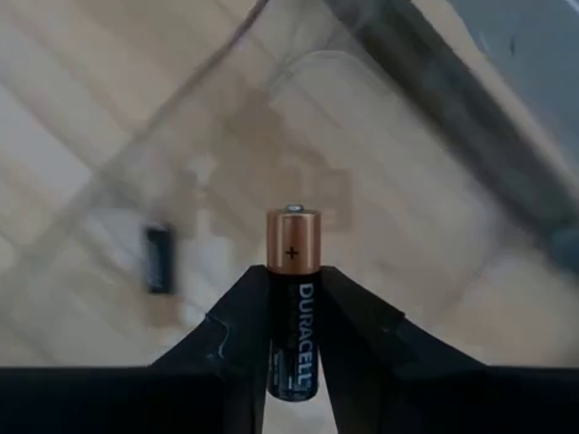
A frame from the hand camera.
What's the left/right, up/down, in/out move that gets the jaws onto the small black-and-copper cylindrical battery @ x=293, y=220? Right: 0.0 inches / up: 0.8 inches / back: 0.3 inches
